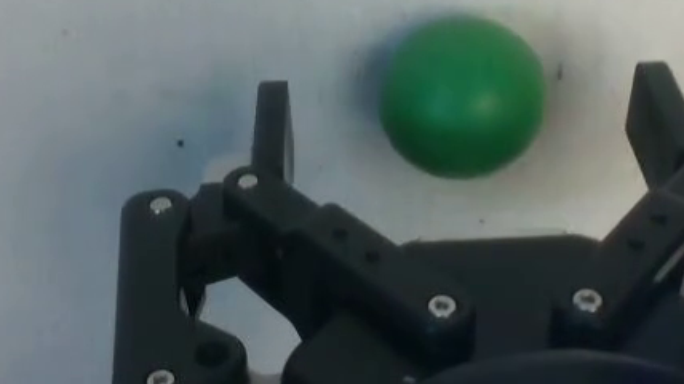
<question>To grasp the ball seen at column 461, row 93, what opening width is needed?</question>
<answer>Somewhere near 4 cm.</answer>
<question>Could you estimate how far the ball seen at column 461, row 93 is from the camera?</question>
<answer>About 24 cm from the camera.</answer>
